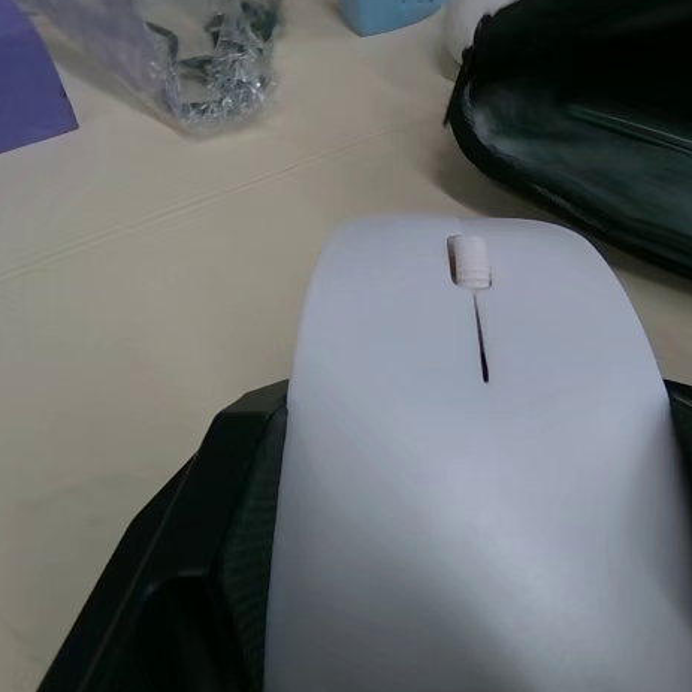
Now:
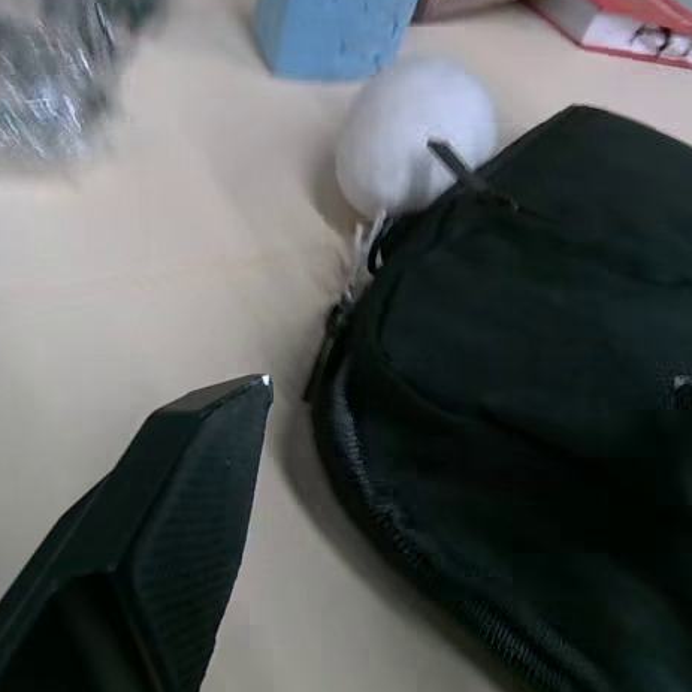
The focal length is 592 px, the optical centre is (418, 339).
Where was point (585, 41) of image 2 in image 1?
out of view
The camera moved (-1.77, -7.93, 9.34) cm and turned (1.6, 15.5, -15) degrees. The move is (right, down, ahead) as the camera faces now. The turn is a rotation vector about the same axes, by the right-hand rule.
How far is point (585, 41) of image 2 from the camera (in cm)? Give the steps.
Match in image 1: out of view, so can't triangulate
Depth by eye ≈ 54.8 cm
